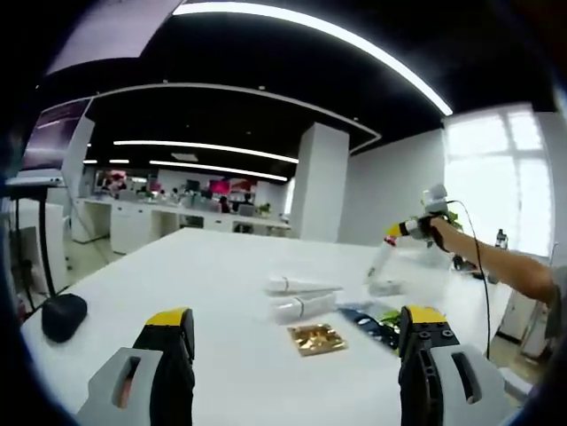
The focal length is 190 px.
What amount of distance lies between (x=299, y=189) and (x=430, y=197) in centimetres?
296.2

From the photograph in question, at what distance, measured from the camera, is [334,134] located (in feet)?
9.97

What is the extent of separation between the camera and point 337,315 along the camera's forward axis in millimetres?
278

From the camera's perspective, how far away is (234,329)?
0.21 m

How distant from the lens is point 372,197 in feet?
10.30

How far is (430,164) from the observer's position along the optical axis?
203.3 cm

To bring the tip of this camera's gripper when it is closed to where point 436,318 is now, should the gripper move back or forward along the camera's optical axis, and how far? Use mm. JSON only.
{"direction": "back", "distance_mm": 52}

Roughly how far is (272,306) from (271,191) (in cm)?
471.2

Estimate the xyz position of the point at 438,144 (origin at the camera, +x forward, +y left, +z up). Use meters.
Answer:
(1.851, -2.049, 1.102)

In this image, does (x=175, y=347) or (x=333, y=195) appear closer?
(x=175, y=347)

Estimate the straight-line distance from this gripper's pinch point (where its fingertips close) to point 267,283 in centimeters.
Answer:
24.1

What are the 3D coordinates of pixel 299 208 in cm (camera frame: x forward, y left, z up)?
(318.6, -12.8, 25.5)

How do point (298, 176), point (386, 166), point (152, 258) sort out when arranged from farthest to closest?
point (298, 176), point (386, 166), point (152, 258)

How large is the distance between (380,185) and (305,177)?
1.33 m

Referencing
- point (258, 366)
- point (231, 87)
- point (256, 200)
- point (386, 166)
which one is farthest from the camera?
point (256, 200)

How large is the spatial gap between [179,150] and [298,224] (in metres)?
3.64

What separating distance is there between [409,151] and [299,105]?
6.307 ft

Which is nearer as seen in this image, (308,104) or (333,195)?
(308,104)

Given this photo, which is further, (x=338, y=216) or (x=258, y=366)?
(x=338, y=216)

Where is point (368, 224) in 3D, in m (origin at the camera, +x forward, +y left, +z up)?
(3.156, -1.366, -0.032)

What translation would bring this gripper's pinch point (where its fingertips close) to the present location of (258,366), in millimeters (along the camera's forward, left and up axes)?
(27, 33, -97)

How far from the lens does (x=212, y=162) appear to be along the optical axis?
4649 millimetres

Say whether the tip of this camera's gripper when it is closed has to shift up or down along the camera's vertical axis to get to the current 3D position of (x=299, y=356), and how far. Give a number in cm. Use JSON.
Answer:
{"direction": "down", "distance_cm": 10.1}

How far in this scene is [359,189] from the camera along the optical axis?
11.469 ft

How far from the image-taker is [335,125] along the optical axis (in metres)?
3.01

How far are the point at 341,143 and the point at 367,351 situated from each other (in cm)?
342.9

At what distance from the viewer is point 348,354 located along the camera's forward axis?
0.18m
